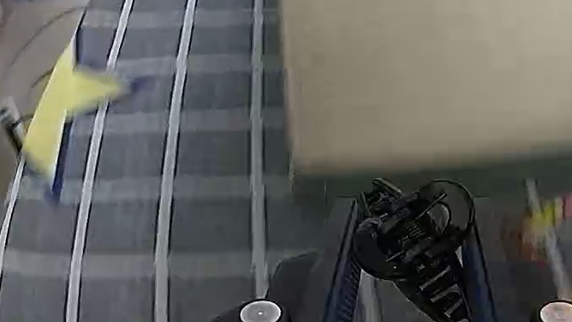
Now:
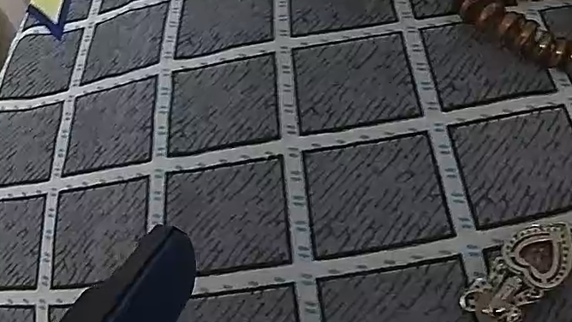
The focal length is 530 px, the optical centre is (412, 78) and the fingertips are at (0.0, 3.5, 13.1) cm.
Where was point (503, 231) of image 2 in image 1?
out of view
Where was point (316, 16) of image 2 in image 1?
[286, 229]
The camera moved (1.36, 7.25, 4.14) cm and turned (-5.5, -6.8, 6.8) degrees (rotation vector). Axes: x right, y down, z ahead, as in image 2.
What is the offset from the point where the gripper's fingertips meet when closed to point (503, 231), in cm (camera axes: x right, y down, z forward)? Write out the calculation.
In image 1: out of view, so can't triangulate
Depth by eye: about 13.4 cm
Right of the camera: about 2.4 cm
Down from the camera: about 4.0 cm
From the fingertips = (right, down, depth) - fingertips = (2.4, 4.0, 13.4) - (0.0, 3.5, 13.1) = (2.4, 0.5, 0.3) cm
Is that point where the fingertips would close? maybe
